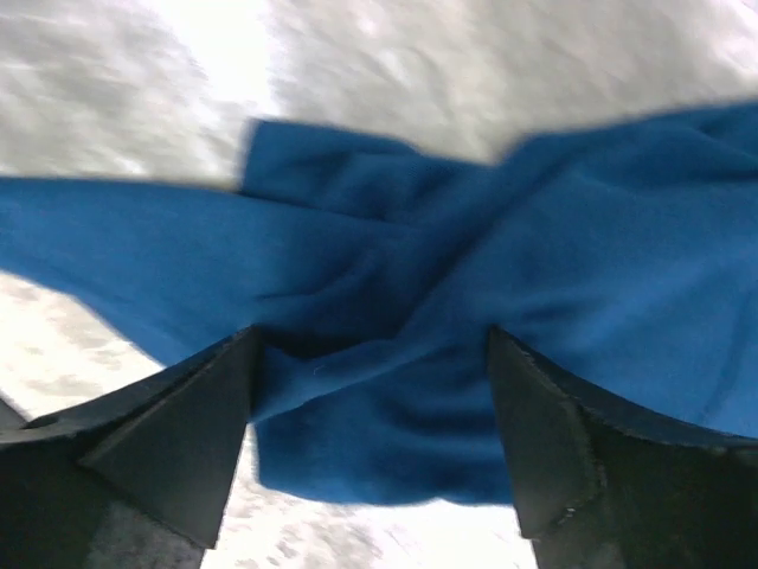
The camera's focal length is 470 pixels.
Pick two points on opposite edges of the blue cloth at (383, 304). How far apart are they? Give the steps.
Real span ≈ 12.7 cm
Edge pixels: (377, 138), (391, 503)
Span in pixels = √((391 - 377)² + (503 - 138)²) = 365 px
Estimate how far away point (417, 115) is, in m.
0.15
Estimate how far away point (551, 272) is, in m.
0.14
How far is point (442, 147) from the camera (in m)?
0.15
